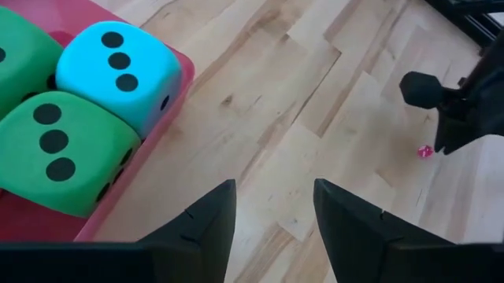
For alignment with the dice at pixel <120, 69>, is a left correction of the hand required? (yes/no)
Yes
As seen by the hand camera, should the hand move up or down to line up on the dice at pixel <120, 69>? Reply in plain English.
Shift up, then it points at the dice at pixel <120, 69>.
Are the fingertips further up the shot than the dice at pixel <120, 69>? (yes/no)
No.
